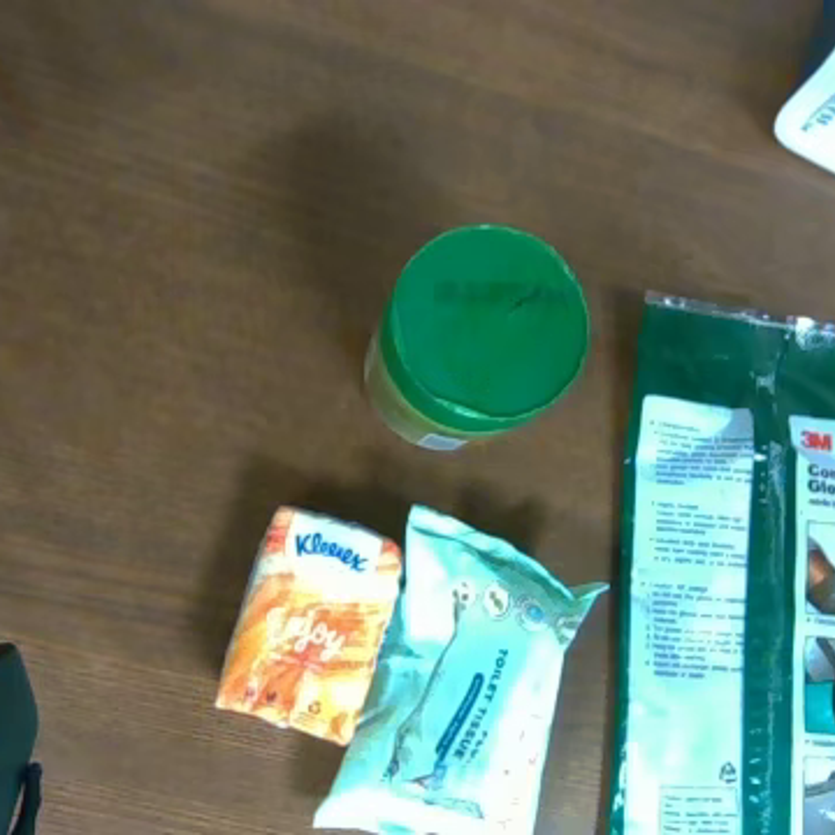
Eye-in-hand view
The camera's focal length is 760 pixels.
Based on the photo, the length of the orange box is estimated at 7 centimetres.
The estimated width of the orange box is 5 centimetres.
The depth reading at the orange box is 28 centimetres.
